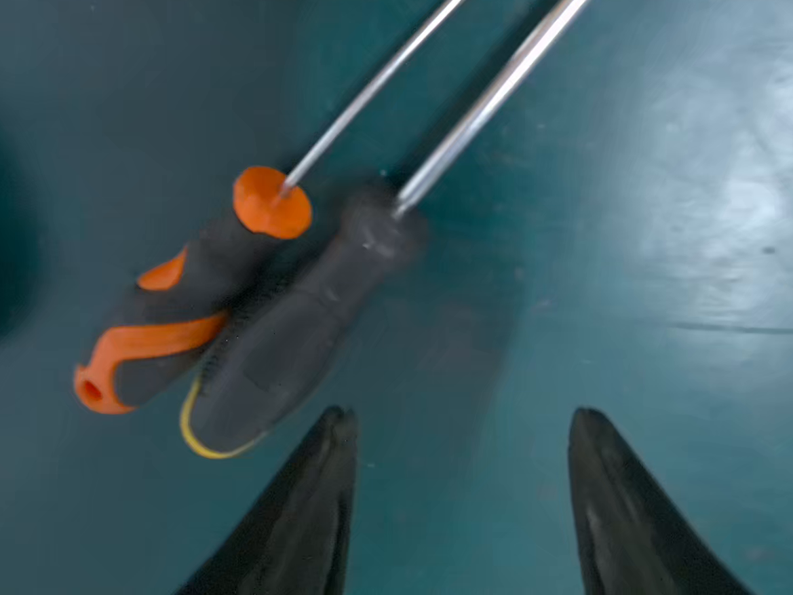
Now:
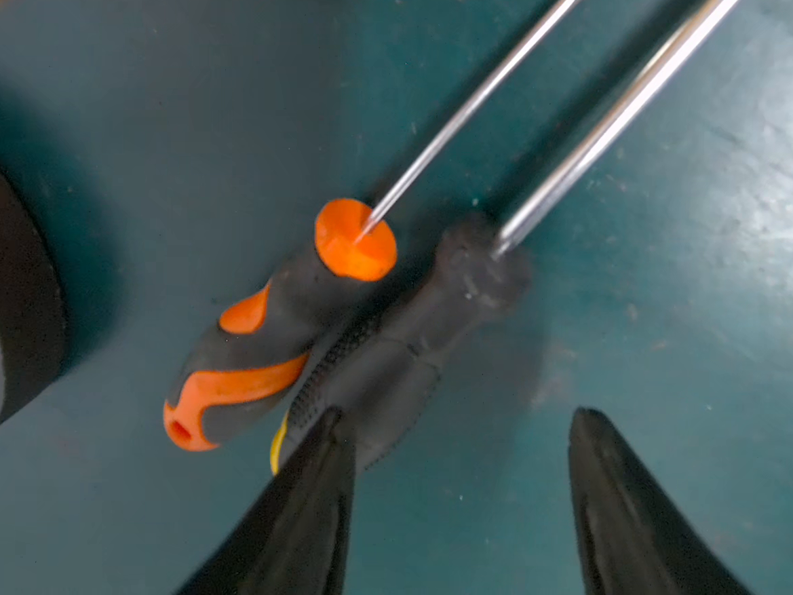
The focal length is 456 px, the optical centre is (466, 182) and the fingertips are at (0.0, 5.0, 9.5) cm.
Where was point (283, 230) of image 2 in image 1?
[205, 203]
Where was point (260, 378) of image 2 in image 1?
[175, 332]
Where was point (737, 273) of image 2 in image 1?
[601, 237]
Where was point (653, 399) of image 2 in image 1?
[539, 355]
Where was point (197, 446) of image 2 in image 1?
[109, 407]
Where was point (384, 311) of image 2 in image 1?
[297, 271]
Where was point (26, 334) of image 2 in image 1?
out of view
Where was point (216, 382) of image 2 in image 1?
[130, 336]
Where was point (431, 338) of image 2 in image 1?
[336, 290]
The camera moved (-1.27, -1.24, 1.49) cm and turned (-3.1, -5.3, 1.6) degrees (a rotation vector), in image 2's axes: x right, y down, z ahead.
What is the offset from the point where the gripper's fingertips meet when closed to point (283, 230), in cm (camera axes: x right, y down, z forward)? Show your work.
Match in image 1: (205, 203)
Lens distortion: small
Corrected for the turn = (205, 203) rotated by (3.1, 5.3, -1.6) degrees = (259, 184)
Parallax in y = 184 - 230 = -46 px
Pixels from centre = 184 - 182 = 2 px
Depth = (focal length · move down - pixels from centre · move ahead) / parallax = (456 · (-1.24) - 2 · 1.49) / (-46) = (-565.44 - 2.98) / (-46) = -568.42 / (-46) = 12.4 cm
Right of the camera = (x - centre x) · depth / focal length = (283 - 466) · 12.4 / 456 = -5.0 cm
Down from the camera = (y - centre y) · depth / focal length = (230 - 182) · 12.4 / 456 = 1.3 cm
Offset = (right, down, depth) - fingertips = (-5.0, 1.3, 12.4) - (0.0, 5.0, 9.5) = (-5.0, -3.7, 2.9) cm
Between the fingers? no
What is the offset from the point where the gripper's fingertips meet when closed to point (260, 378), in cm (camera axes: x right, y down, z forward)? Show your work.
Match in image 1: (175, 332)
Lens distortion: small
Corrected for the turn = (175, 332) rotated by (3.1, 5.3, -1.6) degrees = (239, 305)
Parallax in y = 305 - 378 = -73 px
Pixels from centre = 305 - 182 = 123 px
Depth = (focal length · move down - pixels from centre · move ahead) / parallax = (456 · (-1.24) - 123 · 1.49) / (-73) = (-565.44 - 183.27) / (-73) = -748.71 / (-73) = 10.3 cm
Right of the camera ≈ -4.6 cm
Down from the camera ≈ 4.1 cm
Offset = (right, down, depth) - fingertips = (-4.6, 4.1, 10.3) - (0.0, 5.0, 9.5) = (-4.6, -0.9, 0.8) cm
Between the fingers? maybe
